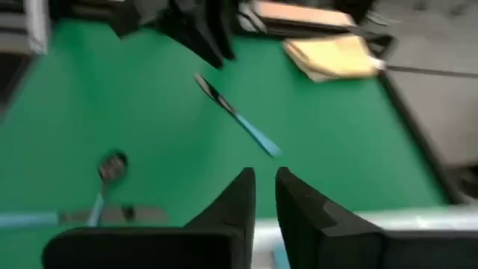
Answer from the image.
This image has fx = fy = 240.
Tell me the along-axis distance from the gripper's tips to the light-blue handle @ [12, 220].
approx. 135 mm
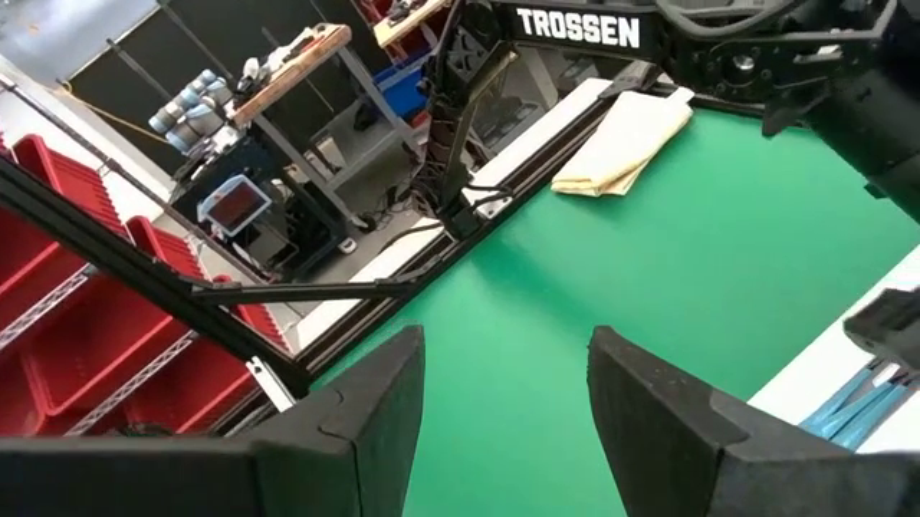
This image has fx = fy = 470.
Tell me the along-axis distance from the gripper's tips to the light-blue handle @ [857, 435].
approx. 164 mm
